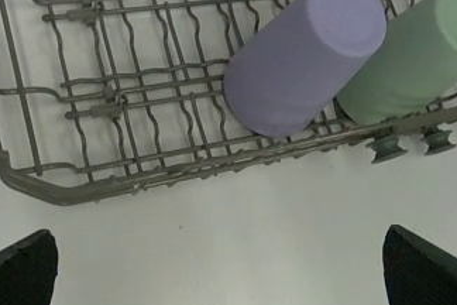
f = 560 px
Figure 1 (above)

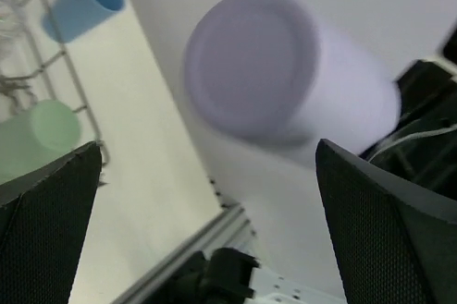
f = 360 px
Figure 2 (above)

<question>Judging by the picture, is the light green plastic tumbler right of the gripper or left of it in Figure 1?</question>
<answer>right</answer>
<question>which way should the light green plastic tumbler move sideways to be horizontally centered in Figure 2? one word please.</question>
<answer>right</answer>
